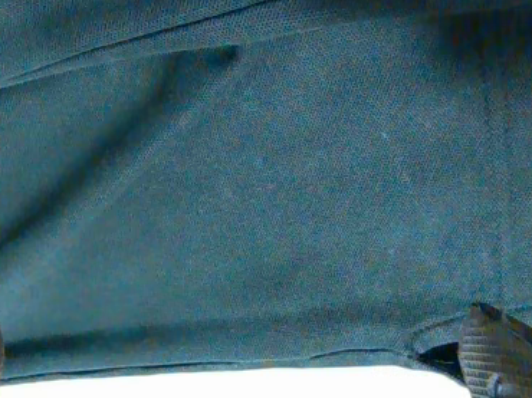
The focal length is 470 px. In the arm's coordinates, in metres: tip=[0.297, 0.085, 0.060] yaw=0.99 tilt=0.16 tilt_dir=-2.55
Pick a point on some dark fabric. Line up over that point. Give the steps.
Dark fabric: at (176, 134)
Where the gripper would land: (259, 198)
Gap right in the picture ≈ -0.029 m
Gap up in the picture ≈ 0.022 m
Picture right, in the arm's axes = (cos(yaw), sin(yaw)) = (cos(0.99), sin(0.99)) = (0.549, 0.836)
Picture up, in the arm's axes = (-sin(yaw), cos(yaw)) = (-0.836, 0.549)
Move = gap right × picture right + gap up × picture up = -0.029 × (0.549, 0.836) + 0.022 × (-0.836, 0.549) = (-0.034, -0.012) m
Target = tip + move = (0.297, 0.085) + (-0.034, -0.012) = (0.263, 0.073) m
Length of the move = √((-0.034)² + (-0.012)²) = 0.036 m
Lined up already (within 0.02 m)? 0.036 ≥ 0.02, so no
